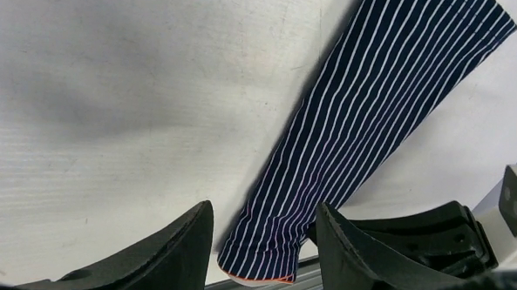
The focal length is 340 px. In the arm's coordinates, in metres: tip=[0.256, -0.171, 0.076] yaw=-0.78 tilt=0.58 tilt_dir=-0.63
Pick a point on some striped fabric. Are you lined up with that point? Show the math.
Striped fabric: at (427, 23)
Going straight down, the gripper lands at: (206, 128)
Error right in the picture ~ 0.130 m
Error up in the picture ~ 0.038 m
Picture right, in the arm's axes = (cos(yaw), sin(yaw)) = (cos(-0.78), sin(-0.78)) = (0.711, -0.703)
Picture up, in the arm's axes = (-sin(yaw), cos(yaw)) = (0.703, 0.711)
Move = error right * picture right + error up * picture up = 0.130 * (0.711, -0.703) + 0.038 * (0.703, 0.711) = (0.119, -0.064) m
Target = tip + move = (0.256, -0.171) + (0.119, -0.064) = (0.375, -0.235) m
Distance to move = sqrt(0.119**2 + (-0.064)**2) = 0.135 m
Lined up (within 0.02 m)? 0.135 >= 0.02, so no
